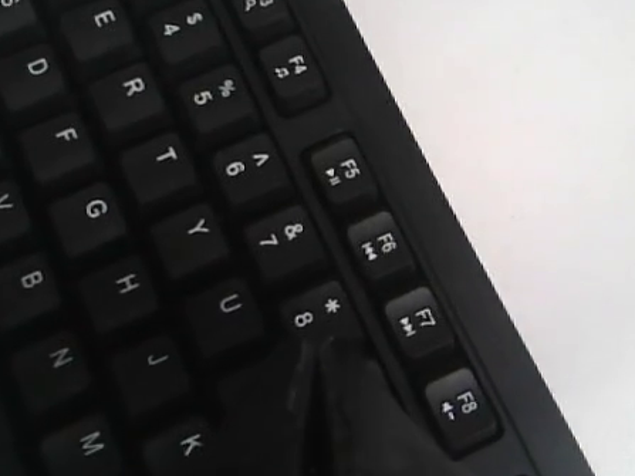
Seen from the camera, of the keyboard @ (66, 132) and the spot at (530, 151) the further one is the spot at (530, 151).
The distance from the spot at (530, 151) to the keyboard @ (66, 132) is 5 inches.
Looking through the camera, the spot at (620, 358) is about 7 inches away.
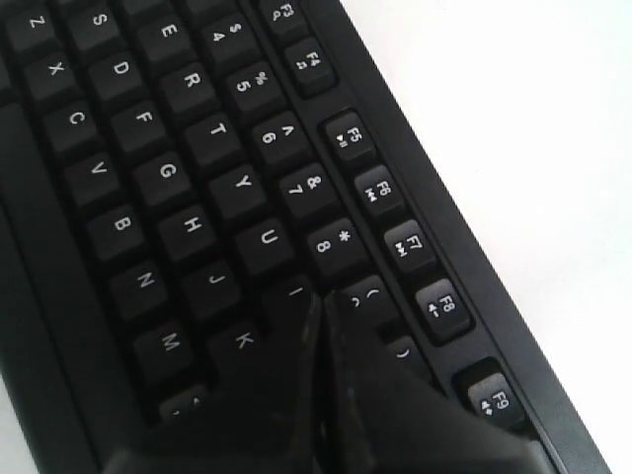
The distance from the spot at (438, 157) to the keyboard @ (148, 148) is 4 inches.
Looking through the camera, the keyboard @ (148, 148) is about 6 inches away.
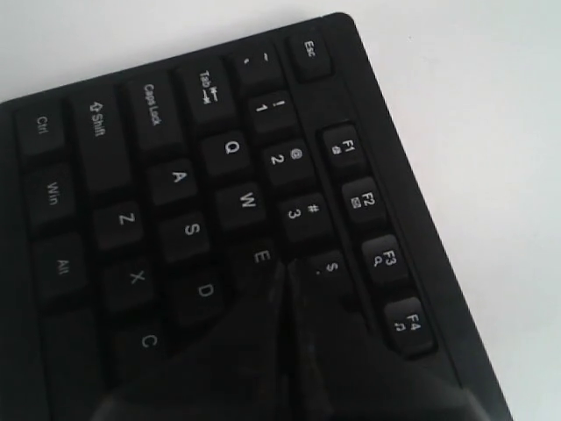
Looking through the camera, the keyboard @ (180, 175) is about 6 inches away.
